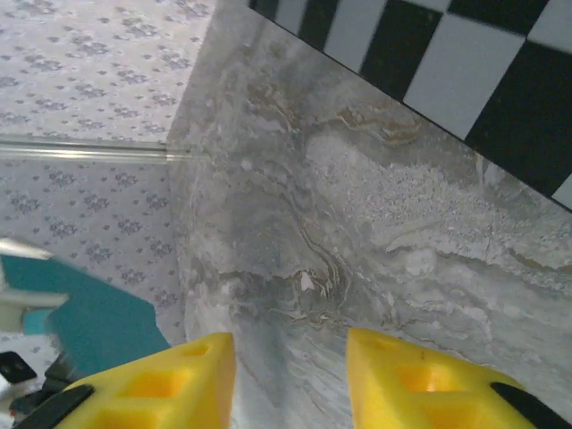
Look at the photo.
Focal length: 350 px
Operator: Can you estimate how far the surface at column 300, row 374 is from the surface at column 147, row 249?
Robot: approx. 570 mm
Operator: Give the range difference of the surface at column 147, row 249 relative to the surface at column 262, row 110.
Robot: approx. 404 mm
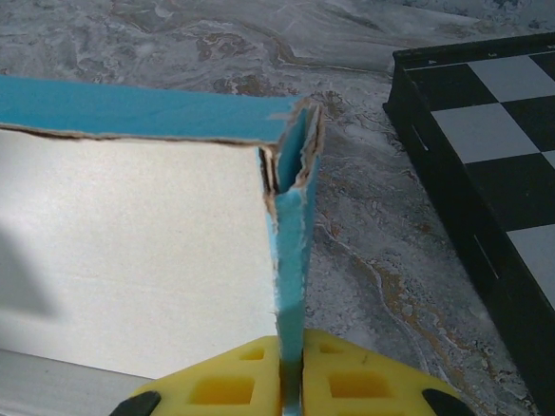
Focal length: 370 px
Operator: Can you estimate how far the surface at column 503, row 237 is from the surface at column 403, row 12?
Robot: approx. 282 mm
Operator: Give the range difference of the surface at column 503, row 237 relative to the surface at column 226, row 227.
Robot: approx. 61 mm
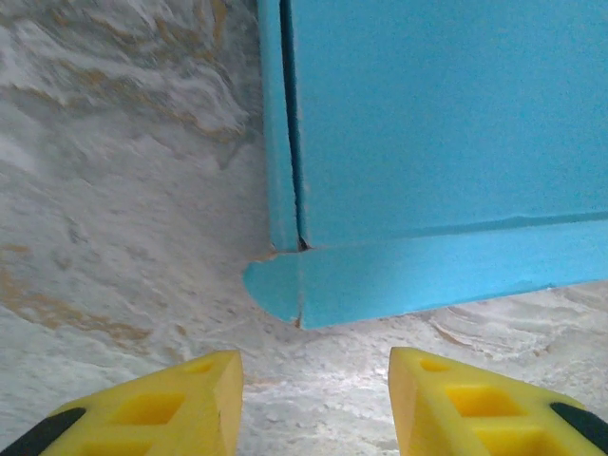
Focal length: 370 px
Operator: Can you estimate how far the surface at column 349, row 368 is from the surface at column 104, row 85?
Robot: approx. 144 mm
